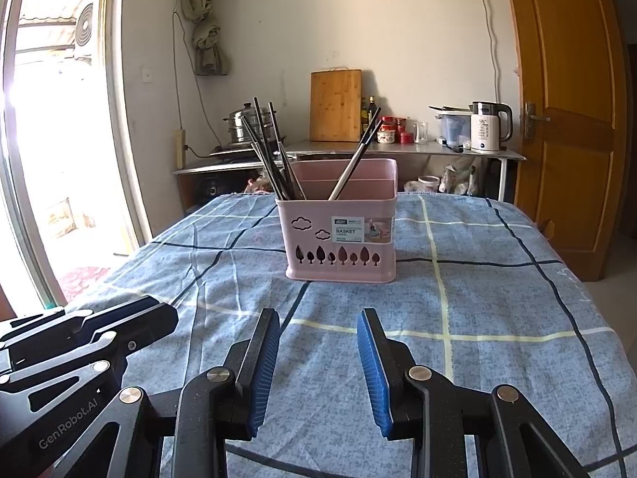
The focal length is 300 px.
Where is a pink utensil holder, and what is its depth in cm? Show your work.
Location: (340, 240)
Edges: (280, 220), (394, 220)
Size in the image = 394 − 280 = 114 px
True size ≈ 14.0 cm
Distance from the camera = focal length × true size ÷ size in the image = 300 × 14.0 ÷ 114 = 36.8 cm
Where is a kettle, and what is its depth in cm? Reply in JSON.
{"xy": [485, 120], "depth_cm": 107.3}
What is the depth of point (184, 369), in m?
0.26
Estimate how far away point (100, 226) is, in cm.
204.5
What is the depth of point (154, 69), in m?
1.26
